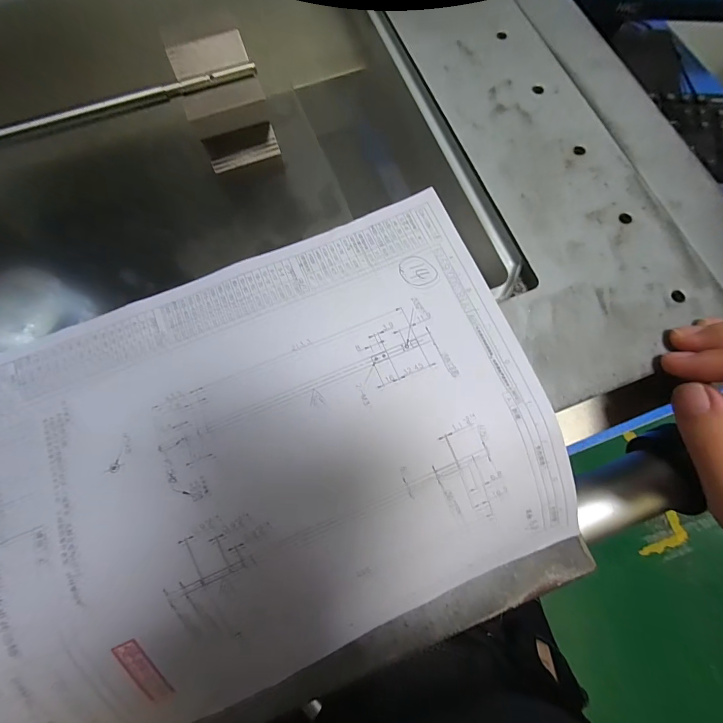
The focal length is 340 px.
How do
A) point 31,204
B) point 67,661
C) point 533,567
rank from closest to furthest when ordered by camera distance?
point 67,661 < point 533,567 < point 31,204

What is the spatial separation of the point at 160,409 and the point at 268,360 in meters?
0.06

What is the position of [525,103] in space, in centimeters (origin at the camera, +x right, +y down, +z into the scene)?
(10.0, -15.7, 20.8)

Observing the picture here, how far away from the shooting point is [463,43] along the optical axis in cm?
22.0

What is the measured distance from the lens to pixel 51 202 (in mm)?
257

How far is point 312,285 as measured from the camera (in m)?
0.18

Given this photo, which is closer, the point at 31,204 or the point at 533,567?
the point at 533,567

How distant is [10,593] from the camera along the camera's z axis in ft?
0.46

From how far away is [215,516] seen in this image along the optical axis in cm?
15.0

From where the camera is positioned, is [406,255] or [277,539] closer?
[277,539]

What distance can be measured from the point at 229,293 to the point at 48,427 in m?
0.10

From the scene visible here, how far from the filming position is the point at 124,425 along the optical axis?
0.16 m

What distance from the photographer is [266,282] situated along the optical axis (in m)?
0.18

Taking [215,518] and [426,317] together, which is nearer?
[215,518]

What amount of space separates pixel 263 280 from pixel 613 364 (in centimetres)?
18.1

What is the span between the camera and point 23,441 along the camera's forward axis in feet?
0.52

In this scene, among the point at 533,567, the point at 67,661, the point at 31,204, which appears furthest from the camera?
the point at 31,204

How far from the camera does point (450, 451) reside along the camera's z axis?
158 millimetres

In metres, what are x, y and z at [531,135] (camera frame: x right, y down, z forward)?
(0.101, -0.134, 0.203)

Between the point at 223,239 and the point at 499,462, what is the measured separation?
18.4 centimetres

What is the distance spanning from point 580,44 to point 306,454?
30.3 cm

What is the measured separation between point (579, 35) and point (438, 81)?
0.10 metres

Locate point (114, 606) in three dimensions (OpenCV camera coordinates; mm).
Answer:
(-104, 103, 144)
